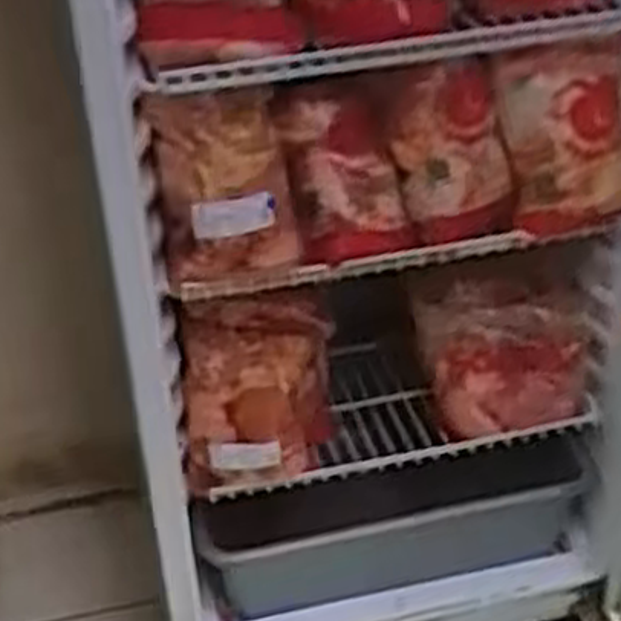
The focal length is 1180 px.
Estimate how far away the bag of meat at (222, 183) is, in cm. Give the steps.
Edges: (207, 92), (237, 274)
Physical span ≈ 16.3 cm
Span in the image = √((237 − 207)² + (274 − 92)²) = 184 px
Distance from the camera = focal length × physical span ÷ span in the image = 1180 × 16.3 ÷ 184 = 104.5 cm
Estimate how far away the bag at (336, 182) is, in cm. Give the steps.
Edges: (315, 82), (365, 257)
Physical span ≈ 16.7 cm
Span in the image = √((365 − 315)² + (257 − 82)²) = 182 px
Distance from the camera = focal length × physical span ÷ span in the image = 1180 × 16.7 ÷ 182 = 108.3 cm
